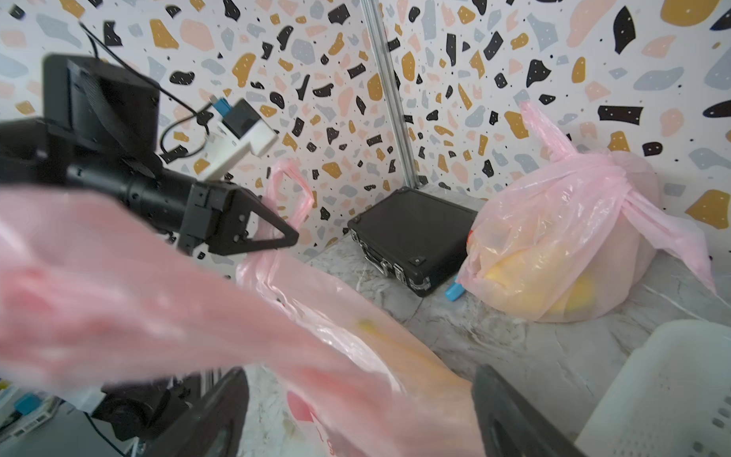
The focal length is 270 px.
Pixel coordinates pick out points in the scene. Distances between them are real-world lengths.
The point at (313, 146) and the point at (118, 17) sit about 0.44 metres from each other.
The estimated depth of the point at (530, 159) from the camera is 0.55 metres.
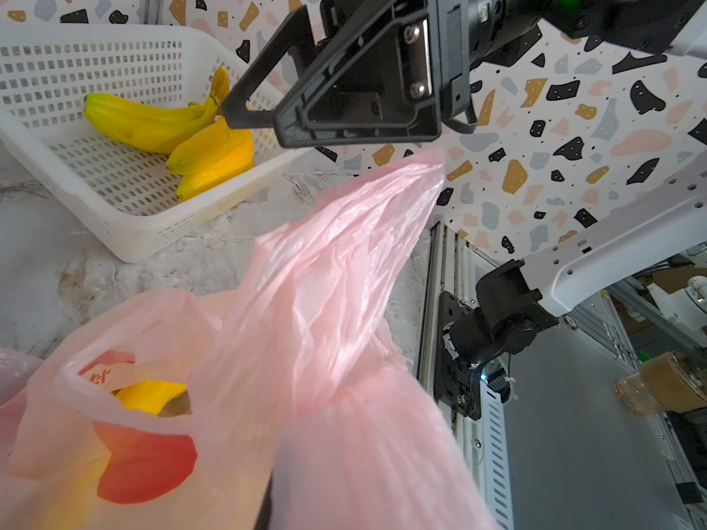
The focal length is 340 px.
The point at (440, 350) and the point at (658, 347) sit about 1.12 metres from each other.
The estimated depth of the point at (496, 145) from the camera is 0.69 metres.
